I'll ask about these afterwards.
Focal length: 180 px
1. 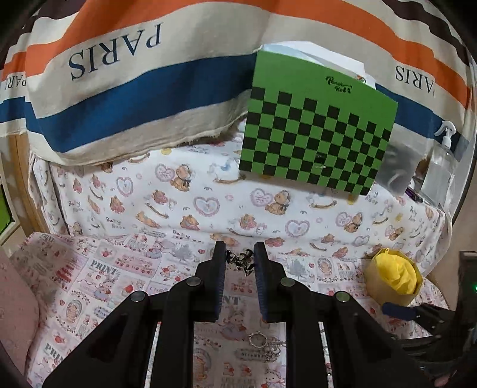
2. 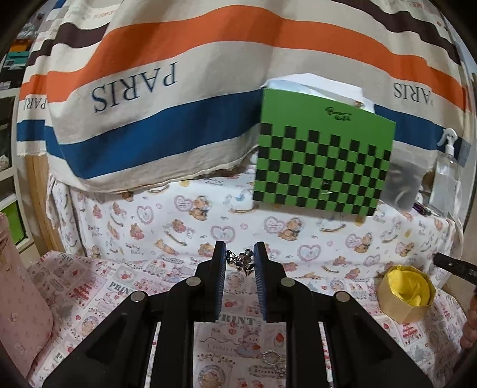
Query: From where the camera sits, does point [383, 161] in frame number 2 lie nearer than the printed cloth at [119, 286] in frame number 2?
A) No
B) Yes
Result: B
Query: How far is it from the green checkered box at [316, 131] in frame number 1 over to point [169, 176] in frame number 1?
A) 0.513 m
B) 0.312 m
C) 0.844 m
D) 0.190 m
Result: D
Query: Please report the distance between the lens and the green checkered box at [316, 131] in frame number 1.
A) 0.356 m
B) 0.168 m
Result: B
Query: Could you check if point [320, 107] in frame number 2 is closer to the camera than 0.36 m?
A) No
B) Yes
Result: B
